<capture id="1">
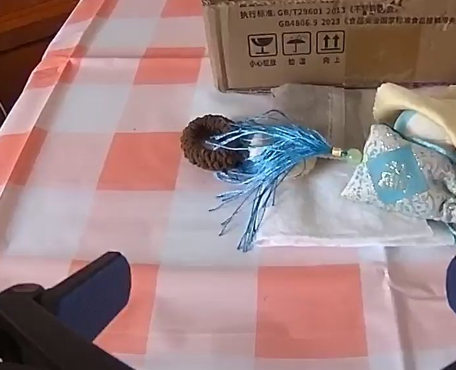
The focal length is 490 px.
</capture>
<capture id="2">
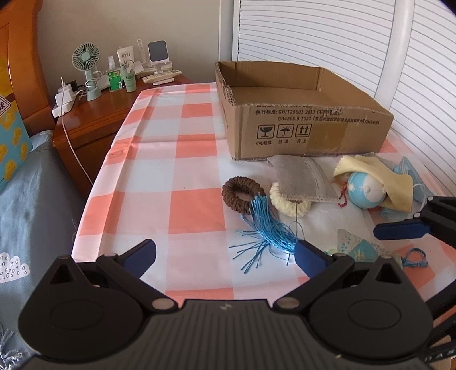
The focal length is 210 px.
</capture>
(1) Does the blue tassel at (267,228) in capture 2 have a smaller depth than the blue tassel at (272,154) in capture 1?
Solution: yep
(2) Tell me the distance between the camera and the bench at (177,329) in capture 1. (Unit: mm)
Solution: 244 millimeters
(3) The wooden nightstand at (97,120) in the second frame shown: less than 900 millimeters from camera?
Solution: yep
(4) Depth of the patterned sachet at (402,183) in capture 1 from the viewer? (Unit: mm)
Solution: 255 millimeters
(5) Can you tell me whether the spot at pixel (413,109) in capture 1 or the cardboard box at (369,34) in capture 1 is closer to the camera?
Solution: the spot at pixel (413,109) in capture 1
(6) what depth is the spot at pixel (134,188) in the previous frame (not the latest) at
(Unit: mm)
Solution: 316 millimeters
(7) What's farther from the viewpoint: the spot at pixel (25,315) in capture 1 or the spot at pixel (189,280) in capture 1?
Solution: the spot at pixel (189,280) in capture 1
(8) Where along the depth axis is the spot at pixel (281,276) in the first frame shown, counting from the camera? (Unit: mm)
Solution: 259 millimeters
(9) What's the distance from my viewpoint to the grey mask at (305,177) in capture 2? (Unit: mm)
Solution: 214 millimeters
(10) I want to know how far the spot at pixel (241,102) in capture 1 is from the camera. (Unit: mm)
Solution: 361 millimeters
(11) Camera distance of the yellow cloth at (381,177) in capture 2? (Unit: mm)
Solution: 173 millimeters
